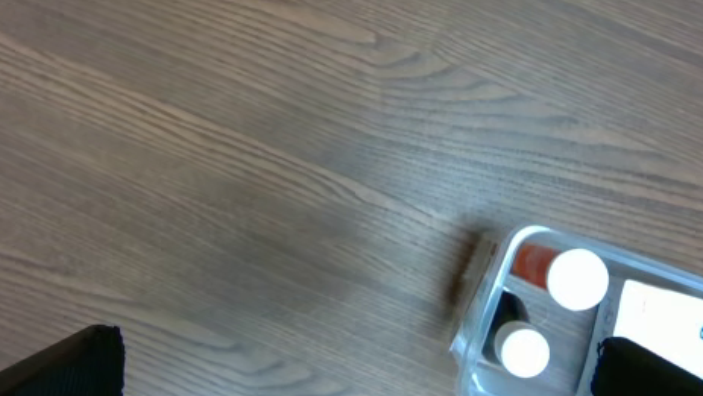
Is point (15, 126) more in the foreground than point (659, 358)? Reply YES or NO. NO.
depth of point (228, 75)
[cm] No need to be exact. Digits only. 41
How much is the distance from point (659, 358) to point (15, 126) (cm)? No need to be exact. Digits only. 48
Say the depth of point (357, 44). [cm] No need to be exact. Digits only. 41
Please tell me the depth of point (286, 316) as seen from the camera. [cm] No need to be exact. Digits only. 41
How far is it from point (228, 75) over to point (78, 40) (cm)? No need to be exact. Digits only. 13
